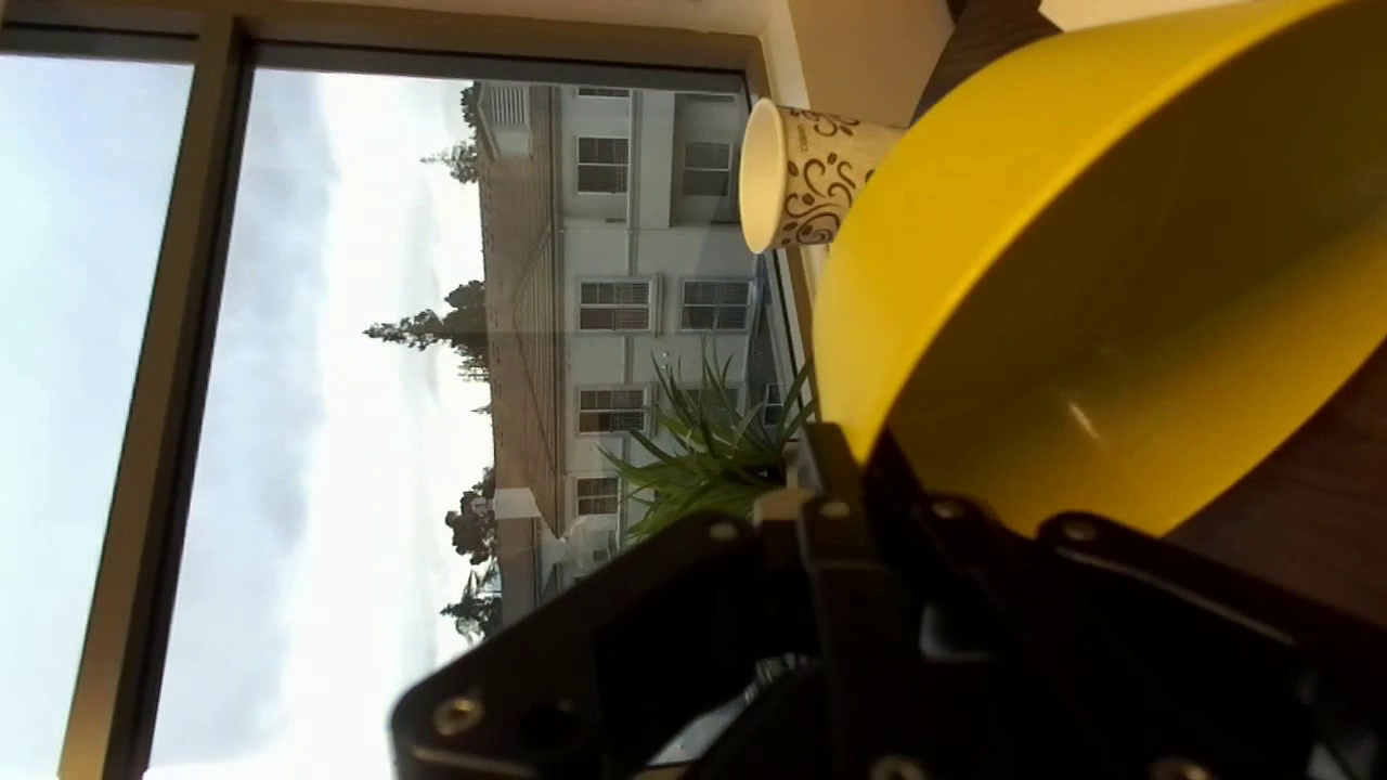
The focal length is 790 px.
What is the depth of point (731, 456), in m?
0.982
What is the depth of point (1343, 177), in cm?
19.2
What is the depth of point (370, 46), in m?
1.412
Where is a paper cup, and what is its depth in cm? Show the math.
Pixel: (807, 174)
Edges: (800, 244), (828, 114)
Apparent size = sqrt((828 - 800)**2 + (244 - 114)**2) = 133 px
Physical size ~ 7.4 cm
Distance from the camera = focal length * physical size / apparent size = 790 * 7.4 / 133 = 44.0 cm
